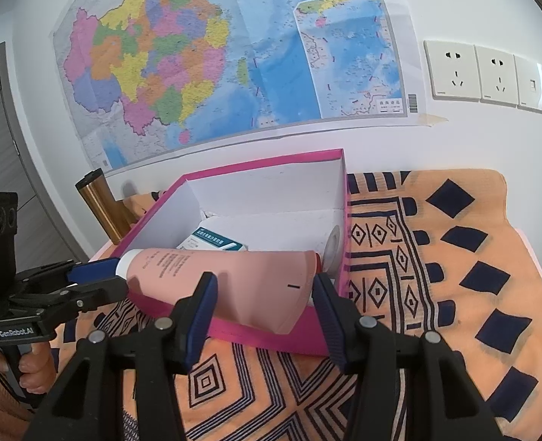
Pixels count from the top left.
distance the coloured map at <216, 65> and the orange cloth at <443, 285>
Reply in plain English.
The real-world distance between the coloured map at <216, 65> and the orange cloth at <443, 285> is approximately 45.8 cm.

Using depth, how far is the spot at pixel <138, 324> from the brass-coloured cylinder at <100, 205>? Reply in plain English.
Taking depth into account, the spot at pixel <138, 324> and the brass-coloured cylinder at <100, 205> are 33.3 cm apart.

Can you estimate how far the spot at pixel <401, 211> is from the spot at pixel <114, 381>? Reply in plain English.
The vector from the spot at pixel <114, 381> to the spot at pixel <401, 211> has a length of 38.2 cm.

the brass-coloured cylinder at <100, 205> vs the orange cloth at <443, 285>, which is further away
Reply in plain English.
Comparing how far the brass-coloured cylinder at <100, 205> and the orange cloth at <443, 285> are from the camera, the farther is the brass-coloured cylinder.

how far between the spot at pixel <227, 85> and the spot at pixel <171, 35>
Reply in plain English.
Going straight from the spot at pixel <227, 85> to the spot at pixel <171, 35> covers 16.3 cm.

Is the coloured map at <216, 65> out past 10 cm from the camera? True or false?
true

Kindly provide the distance between the spot at pixel <408, 278> and the spot at pixel <376, 101>. Reply in plain English.
Measured point to point, the spot at pixel <408, 278> and the spot at pixel <376, 101> are 24.2 cm apart.

The spot at pixel <376, 101> is how far from the camera? Reply in plain English.
The spot at pixel <376, 101> has a depth from the camera of 27.6 cm.

